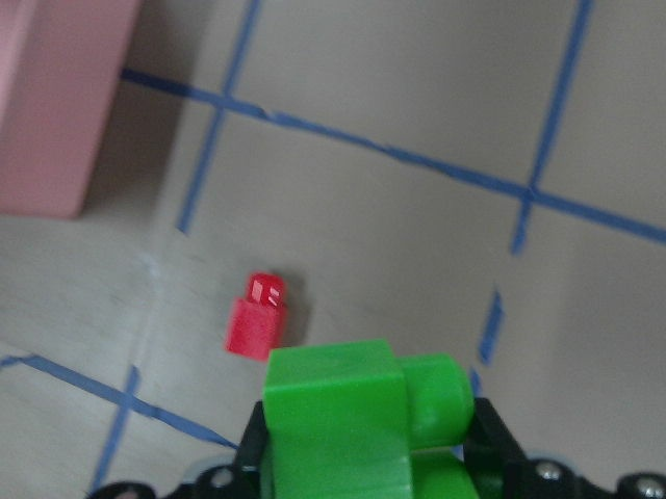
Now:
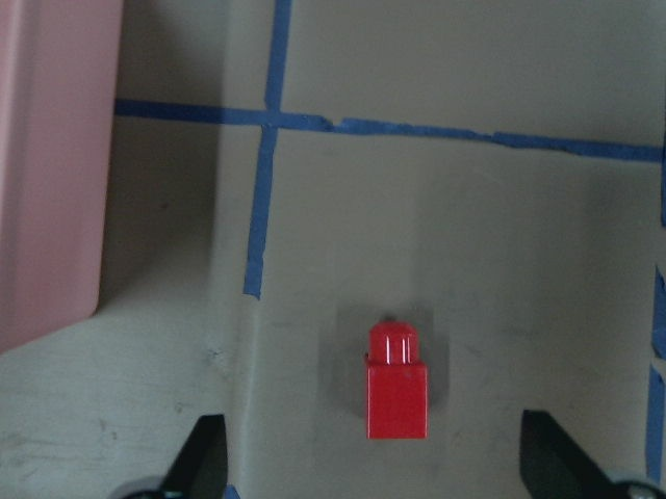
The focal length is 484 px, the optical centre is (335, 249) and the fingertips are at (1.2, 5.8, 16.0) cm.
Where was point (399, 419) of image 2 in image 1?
[250, 343]
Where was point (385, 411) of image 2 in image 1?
[242, 334]
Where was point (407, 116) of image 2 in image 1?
[321, 118]
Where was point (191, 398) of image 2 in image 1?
[122, 294]
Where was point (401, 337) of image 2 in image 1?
[270, 284]
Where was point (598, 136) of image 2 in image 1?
[471, 164]
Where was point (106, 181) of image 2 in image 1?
[101, 121]
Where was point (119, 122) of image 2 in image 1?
[122, 84]
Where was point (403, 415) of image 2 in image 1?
[254, 340]
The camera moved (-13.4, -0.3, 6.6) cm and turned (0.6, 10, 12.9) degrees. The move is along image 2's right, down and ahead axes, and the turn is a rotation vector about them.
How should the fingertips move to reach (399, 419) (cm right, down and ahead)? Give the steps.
Same point in image 1: (250, 343)
Lens distortion: small
Without the rotation = (250, 343) rotated by (-0.6, -10, -12.9) degrees = (185, 380)
Parallax in x = 185 - 399 = -214 px
Pixels from centre = 185 - 335 = -150 px
Depth = (focal length * move right - pixels from centre * move ahead) / parallax = (484 * (-13.4) - (-150) * 6.6) / (-214) = (-6485.6 - (-990)) / (-214) = -5495.6 / (-214) = 25.7 cm
Right of the camera = (x - centre x) * depth / focal length = (399 - 335) * 25.7 / 484 = 3.4 cm
Down from the camera = (y - centre y) * depth / focal length = (419 - 249) * 25.7 / 484 = 9.0 cm
Offset = (right, down, depth) - fingertips = (3.4, 9.0, 25.7) - (1.2, 5.8, 16.0) = (2.2, 3.2, 9.7) cm
Between the fingers? no
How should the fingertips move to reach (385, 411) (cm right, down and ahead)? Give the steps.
Same point in image 1: (242, 334)
Lens distortion: small
Without the rotation = (242, 334) rotated by (-0.6, -10, -12.9) degrees = (174, 373)
Parallax in x = 174 - 385 = -211 px
Pixels from centre = 174 - 335 = -161 px
Depth = (focal length * move right - pixels from centre * move ahead) / parallax = (484 * (-13.4) - (-161) * 6.6) / (-211) = (-6485.6 - (-1062.6)) / (-211) = -5423 / (-211) = 25.7 cm
Right of the camera = (x - centre x) * depth / focal length = (385 - 335) * 25.7 / 484 = 2.7 cm
Down from the camera = (y - centre y) * depth / focal length = (411 - 249) * 25.7 / 484 = 8.6 cm
Offset = (right, down, depth) - fingertips = (2.7, 8.6, 25.7) - (1.2, 5.8, 16.0) = (1.5, 2.8, 9.7) cm
Between the fingers? no
